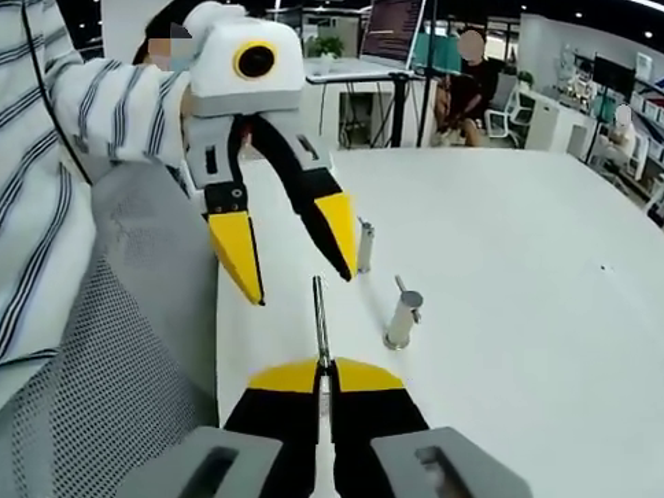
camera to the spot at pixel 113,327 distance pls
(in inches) The spot at pixel 113,327 appears at a camera distance of 7.3 in.
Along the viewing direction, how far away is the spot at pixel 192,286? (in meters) From where the picture was taken, the spot at pixel 192,286 is about 0.310 m away.
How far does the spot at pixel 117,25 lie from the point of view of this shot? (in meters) From where the picture was taken, the spot at pixel 117,25 is about 1.948 m away.
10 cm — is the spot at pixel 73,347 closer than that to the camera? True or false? false
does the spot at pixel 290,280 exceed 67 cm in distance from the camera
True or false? false
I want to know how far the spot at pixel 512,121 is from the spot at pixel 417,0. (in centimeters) Measured in 3D, the distance from the spot at pixel 512,121 to the spot at pixel 417,0 is 300.0 cm.
